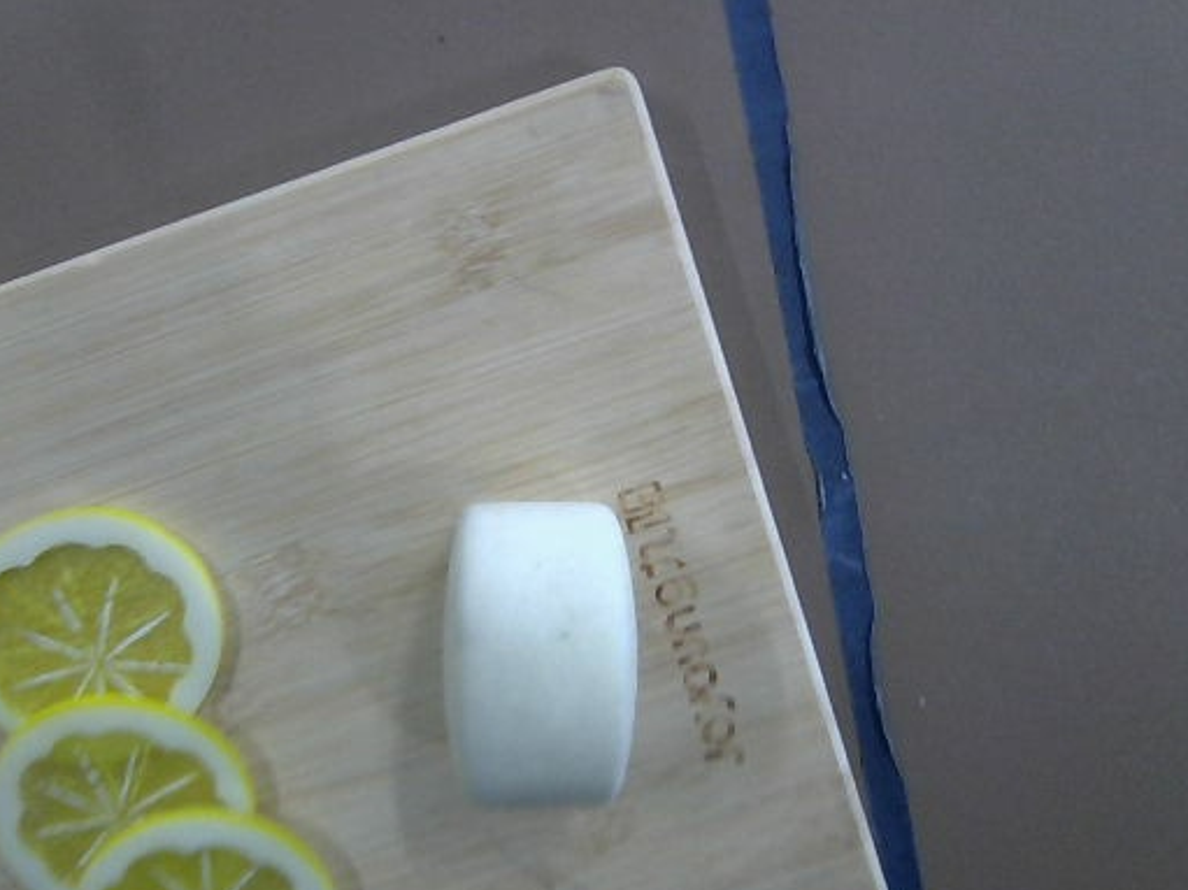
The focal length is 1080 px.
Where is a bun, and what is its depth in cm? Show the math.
Location: (545, 651)
Edge pixels: (540, 503), (540, 807)
Span in the image = 807 − 503 = 304 px
Physical span ≈ 6.0 cm
Depth = focal length × physical span / span in the image = 1080 × 6.0 / 304 = 21.3 cm
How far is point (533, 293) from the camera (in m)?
0.233
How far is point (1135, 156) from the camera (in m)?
0.244
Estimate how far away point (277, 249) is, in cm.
23.0
